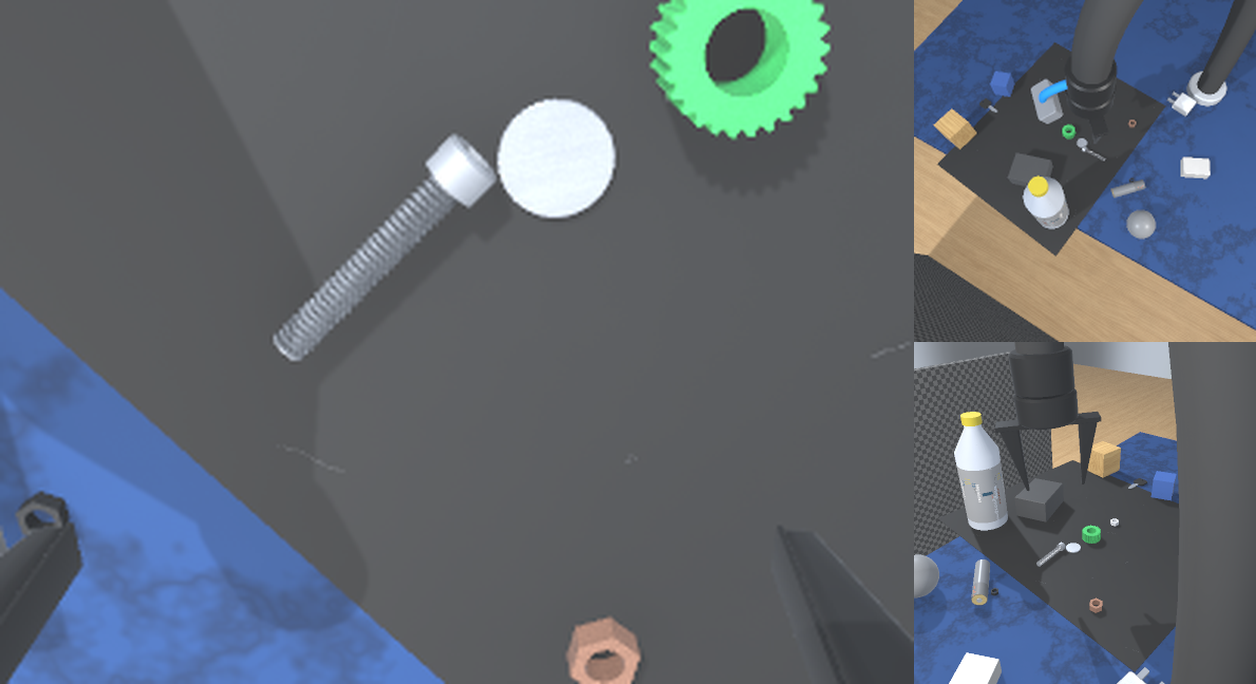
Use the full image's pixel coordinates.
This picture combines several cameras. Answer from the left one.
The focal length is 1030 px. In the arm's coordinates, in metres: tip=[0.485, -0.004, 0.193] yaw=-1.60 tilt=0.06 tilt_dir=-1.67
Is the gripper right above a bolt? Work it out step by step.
Bolt: at (390, 244)
Where the gripper would land: (439, 212)
Gap right in the image ≈ -0.010 m
Gap up in the image ≈ -0.003 m
Image right, in the arm's axes = (cos(yaw), sin(yaw)) = (cos(-1.60), sin(-1.60)) = (-0.029, -1.000)
Image up, in the arm's axes = (-sin(yaw), cos(yaw)) = (1.000, -0.029)
Move = gap right * image right + gap up * image up = -0.010 * (-0.029, -1.000) + (-0.003) * (1.000, -0.029) = (-0.003, 0.010) m
Target = tip + move = (0.485, -0.004) + (-0.003, 0.010) = (0.482, 0.006) m
Distance to move = sqrt((-0.003)^2 + 0.010^2) = 0.010 m
Lined up (within 0.02 m)? 0.010 < 0.02, so yes
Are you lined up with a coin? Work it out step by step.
Coin: at (555, 156)
Where the gripper would land: (439, 212)
Gap right in the image ≈ 0.024 m
Gap up in the image ≈ 0.012 m
Image right, in the arm's axes = (cos(yaw), sin(yaw)) = (cos(-1.60), sin(-1.60)) = (-0.029, -1.000)
Image up, in the arm's axes = (-sin(yaw), cos(yaw)) = (1.000, -0.029)
Move = gap right * image right + gap up * image up = 0.024 * (-0.029, -1.000) + 0.012 * (1.000, -0.029) = (0.011, -0.024) m
Target = tip + move = (0.485, -0.004) + (0.011, -0.024) = (0.496, -0.028) m
Distance to move = sqrt(0.011^2 + (-0.024)^2) = 0.026 m
Lined up (within 0.02 m)? 0.026 >= 0.02, so no
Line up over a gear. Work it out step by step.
Gear: at (776, 64)
Where the gripper would land: (439, 212)
Gap right in the image ≈ 0.065 m
Gap up in the image ≈ 0.031 m
Image right, in the arm's axes = (cos(yaw), sin(yaw)) = (cos(-1.60), sin(-1.60)) = (-0.029, -1.000)
Image up, in the arm's axes = (-sin(yaw), cos(yaw)) = (1.000, -0.029)
Move = gap right * image right + gap up * image up = 0.065 * (-0.029, -1.000) + 0.031 * (1.000, -0.029) = (0.029, -0.066) m
Target = tip + move = (0.485, -0.004) + (0.029, -0.066) = (0.514, -0.070) m
Distance to move = sqrt(0.029^2 + (-0.066)^2) = 0.072 m
Already lined up (within 0.02 m)? 0.072 >= 0.02, so no
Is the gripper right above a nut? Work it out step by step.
Nut: at (45, 505)
Where the gripper would land: (439, 212)
Gap right in the image ≈ -0.092 m
Gap up in the image ≈ -0.066 m
Image right, in the arm's axes = (cos(yaw), sin(yaw)) = (cos(-1.60), sin(-1.60)) = (-0.029, -1.000)
Image up, in the arm's axes = (-sin(yaw), cos(yaw)) = (1.000, -0.029)
Move = gap right * image right + gap up * image up = -0.092 * (-0.029, -1.000) + (-0.066) * (1.000, -0.029) = (-0.063, 0.094) m
Target = tip + move = (0.485, -0.004) + (-0.063, 0.094) = (0.422, 0.090) m
Distance to move = sqrt((-0.063)^2 + 0.094^2) = 0.113 m
Lined up (within 0.02 m)? 0.113 >= 0.02, so no
